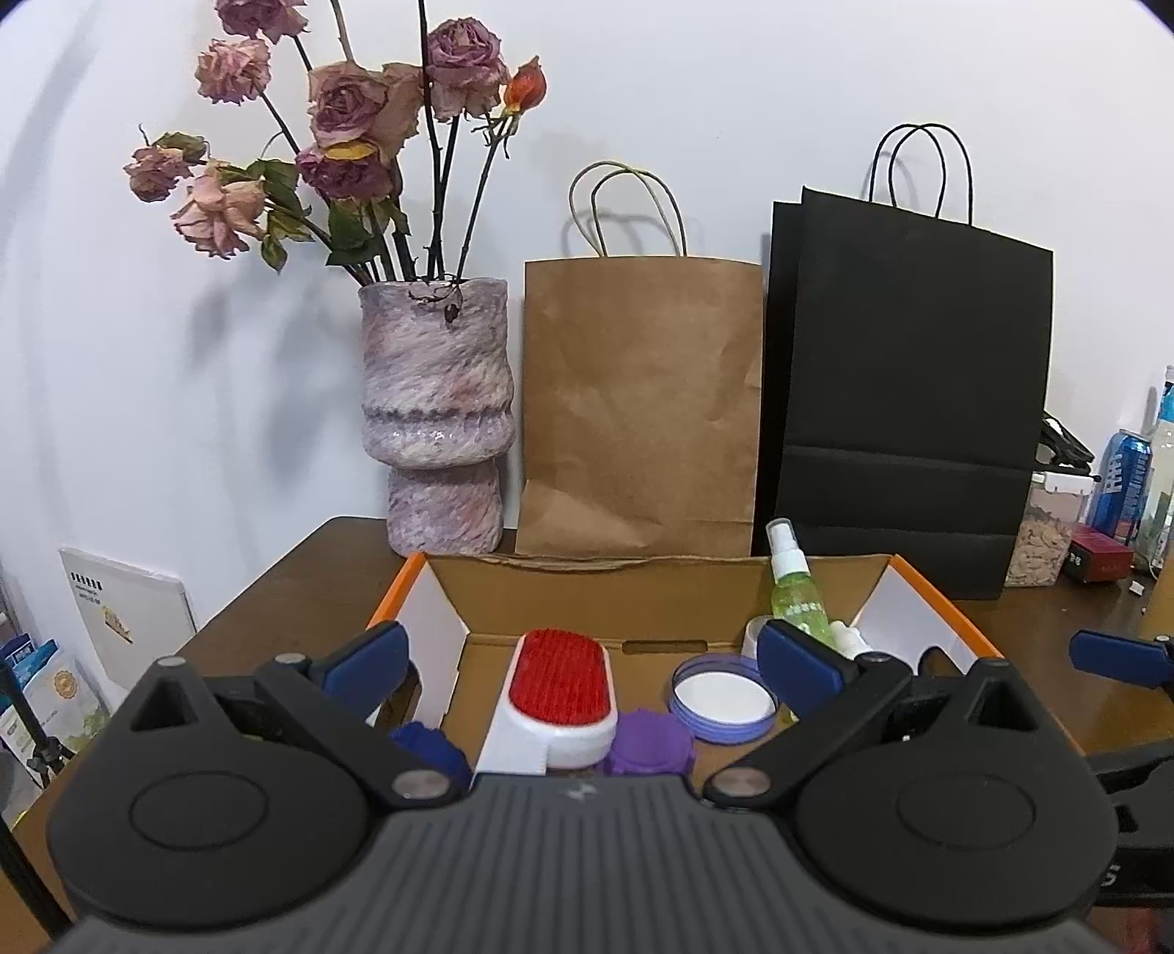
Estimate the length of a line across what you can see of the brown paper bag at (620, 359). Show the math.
Physical size ≈ 20.5 cm
Opposite edges: (524, 357), (760, 364)
Apparent size = √((760 - 524)² + (364 - 357)²) = 236 px
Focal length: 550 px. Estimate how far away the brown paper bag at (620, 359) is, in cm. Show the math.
Distance from the camera = focal length · physical size / apparent size = 550 · 20.5 / 236 = 47.8 cm
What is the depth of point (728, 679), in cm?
31.8
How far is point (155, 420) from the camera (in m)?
0.58
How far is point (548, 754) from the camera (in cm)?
20.9
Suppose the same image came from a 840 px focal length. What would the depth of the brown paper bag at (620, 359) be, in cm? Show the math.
Distance from the camera = focal length · physical size / apparent size = 840 · 20.5 / 236 = 73.0 cm
